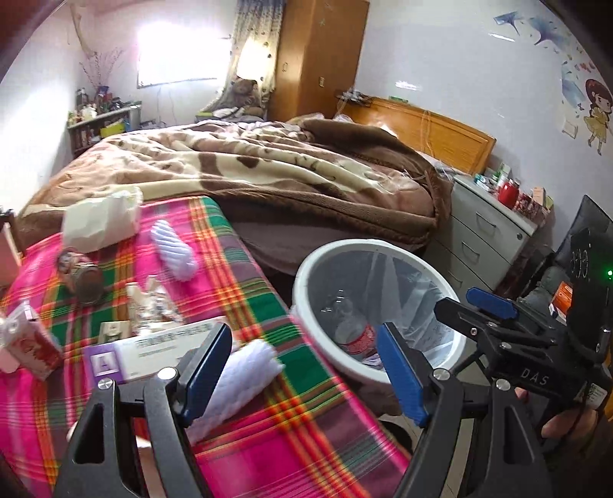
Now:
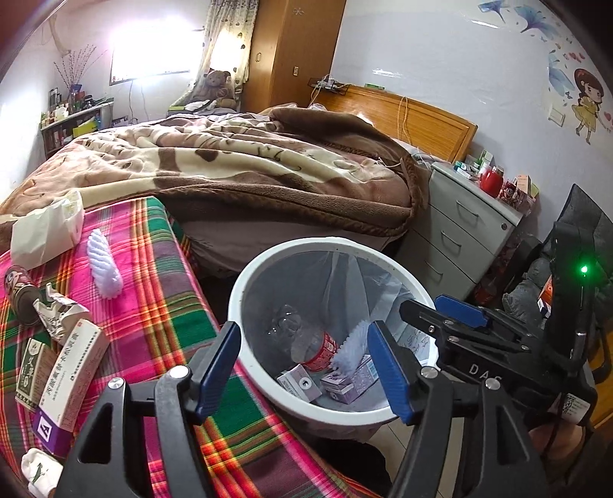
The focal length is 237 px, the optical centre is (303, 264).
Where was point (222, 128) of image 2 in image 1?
[258, 137]
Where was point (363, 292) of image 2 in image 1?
[397, 288]
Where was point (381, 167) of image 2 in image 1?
[407, 179]
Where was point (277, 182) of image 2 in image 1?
[315, 190]
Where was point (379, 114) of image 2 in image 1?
[403, 126]
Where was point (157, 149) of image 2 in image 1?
[197, 154]
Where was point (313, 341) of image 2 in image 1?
[358, 326]
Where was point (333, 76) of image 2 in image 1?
[358, 88]
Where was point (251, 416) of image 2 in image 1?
[320, 376]
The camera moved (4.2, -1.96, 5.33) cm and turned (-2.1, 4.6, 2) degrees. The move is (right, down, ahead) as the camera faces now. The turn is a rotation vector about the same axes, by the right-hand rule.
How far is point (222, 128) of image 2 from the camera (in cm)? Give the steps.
Same point in image 1: (258, 137)
Lens distortion: too large to triangulate
Depth ≈ 80.2 cm
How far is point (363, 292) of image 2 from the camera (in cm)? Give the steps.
Same point in image 1: (397, 288)
Lens distortion: too large to triangulate
Depth ≈ 34.6 cm
